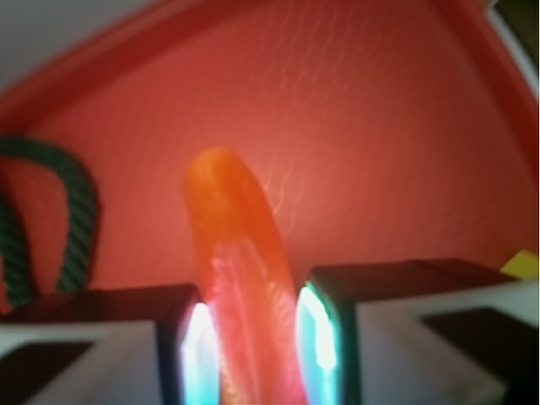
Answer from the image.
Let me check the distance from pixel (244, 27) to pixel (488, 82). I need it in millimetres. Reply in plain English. 141mm or so.
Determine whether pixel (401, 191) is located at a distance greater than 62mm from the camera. Yes
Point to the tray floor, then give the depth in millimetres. (380, 151), 146mm
